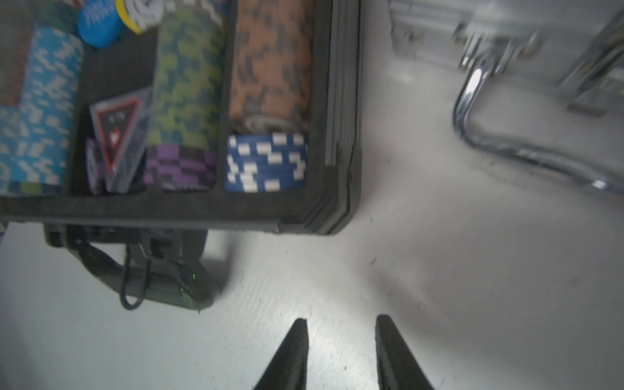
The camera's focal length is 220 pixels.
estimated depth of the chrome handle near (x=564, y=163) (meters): 0.10
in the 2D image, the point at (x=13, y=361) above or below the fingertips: below
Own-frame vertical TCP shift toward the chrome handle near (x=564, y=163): up
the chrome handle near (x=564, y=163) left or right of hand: right
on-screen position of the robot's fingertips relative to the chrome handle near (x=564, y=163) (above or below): below
